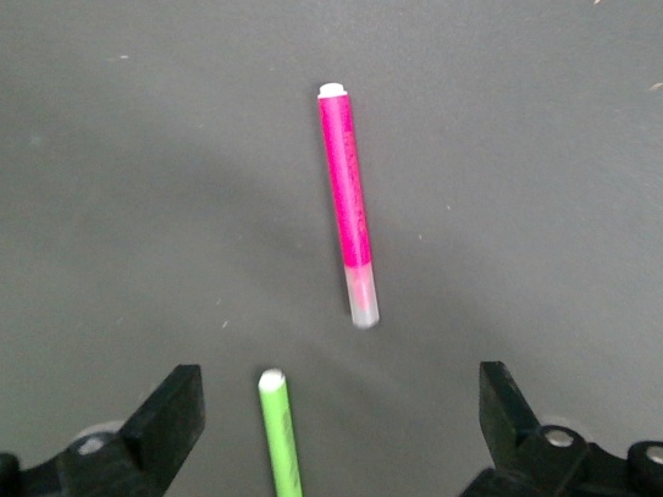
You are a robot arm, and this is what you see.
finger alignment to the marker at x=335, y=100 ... left: 9 mm; up: 113 mm
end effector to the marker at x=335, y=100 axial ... 87 mm
